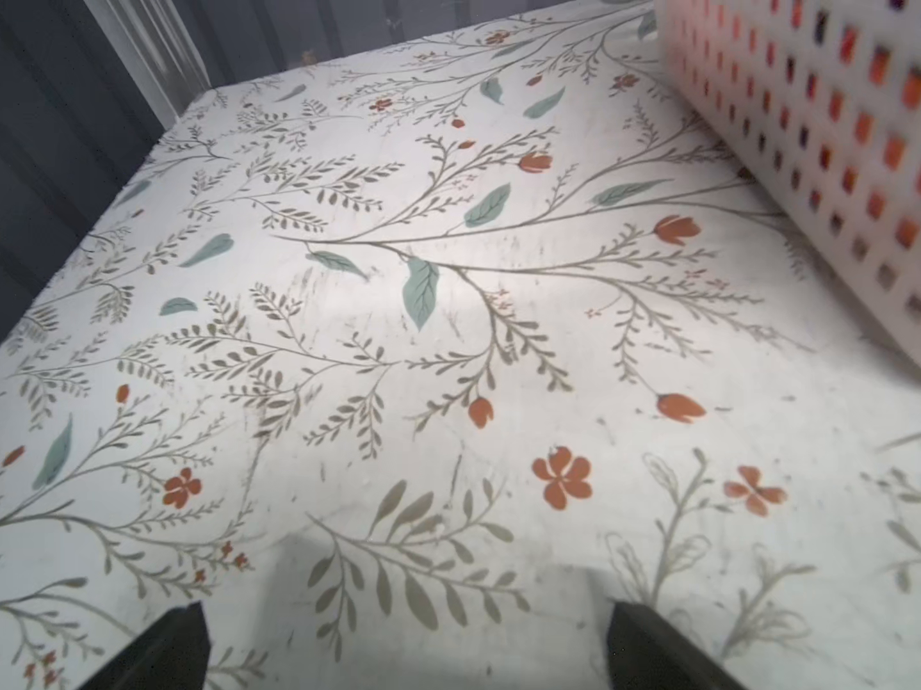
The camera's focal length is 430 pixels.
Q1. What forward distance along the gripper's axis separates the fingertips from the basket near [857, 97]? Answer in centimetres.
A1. ~5.3 cm.

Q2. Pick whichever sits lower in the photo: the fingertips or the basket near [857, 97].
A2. The fingertips.

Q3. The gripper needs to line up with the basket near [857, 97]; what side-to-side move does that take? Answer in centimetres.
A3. Right by 10.4 cm.

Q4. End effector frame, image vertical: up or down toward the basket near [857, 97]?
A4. Up.

